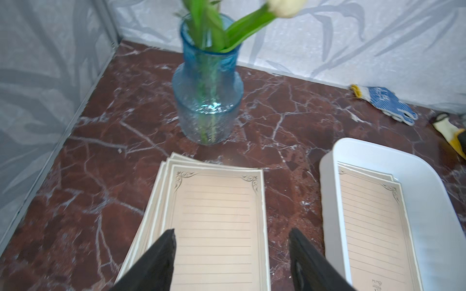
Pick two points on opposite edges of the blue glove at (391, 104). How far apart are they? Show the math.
Actual size ≈ 19.3 cm
Endpoints: (360, 86), (416, 119)
Size in pixels = √((416 - 360)² + (119 - 86)²) = 65 px
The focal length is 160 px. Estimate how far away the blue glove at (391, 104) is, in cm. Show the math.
Depth = focal length × actual size / size in pixels = 160 × 19.3 / 65 = 47.5 cm
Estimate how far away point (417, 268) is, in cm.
32.0
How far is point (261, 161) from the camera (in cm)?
36.2
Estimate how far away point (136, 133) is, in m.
0.34
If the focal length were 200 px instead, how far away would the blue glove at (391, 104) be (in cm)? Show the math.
Depth = focal length × actual size / size in pixels = 200 × 19.3 / 65 = 59.4 cm
